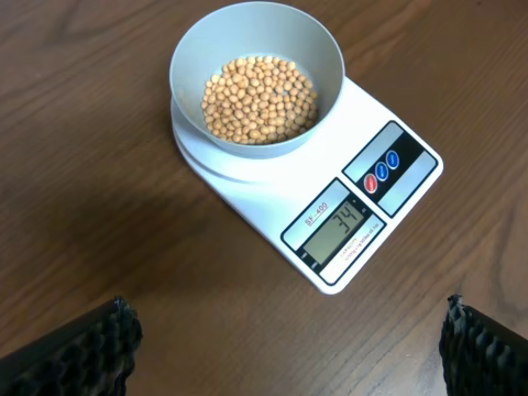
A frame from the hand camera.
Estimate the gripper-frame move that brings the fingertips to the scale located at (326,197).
2.6 cm right, then 5.1 cm down, then 18.3 cm forward
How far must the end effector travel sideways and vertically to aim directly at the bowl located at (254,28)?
3.0 cm left, then 6.9 cm up
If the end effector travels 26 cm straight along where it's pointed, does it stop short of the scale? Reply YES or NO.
NO
